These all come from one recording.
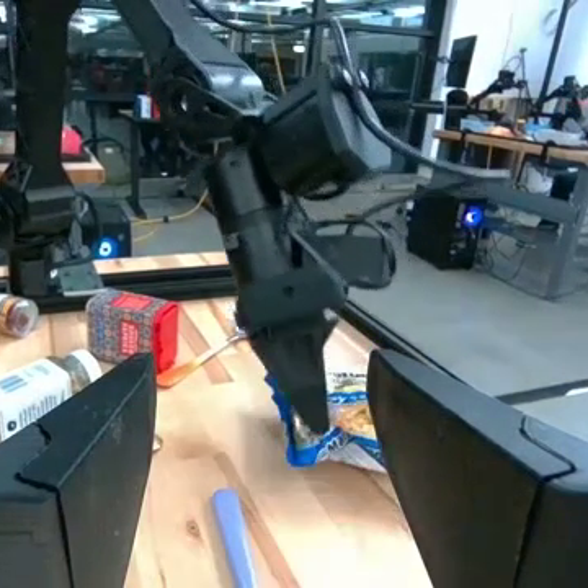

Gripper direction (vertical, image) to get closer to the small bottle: down.
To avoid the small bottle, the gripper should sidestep right.
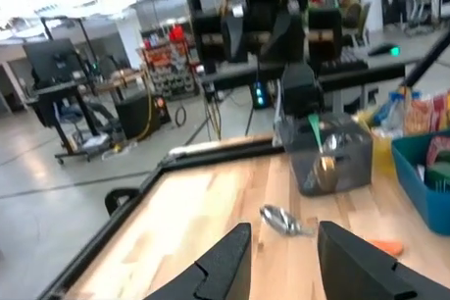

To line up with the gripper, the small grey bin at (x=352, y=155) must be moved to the left in this image.
